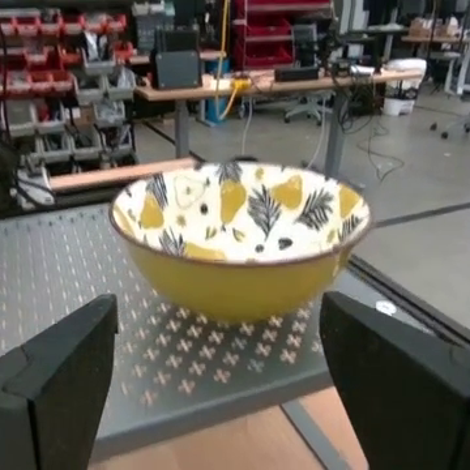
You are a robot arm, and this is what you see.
- Can you see if the patterned bowl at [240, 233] is left of the fingertips?
A. Yes B. No
- B.
- The patterned bowl: still ahead of the fingertips after they advance 30 cm in the direction they face?
A. No B. Yes
- A.
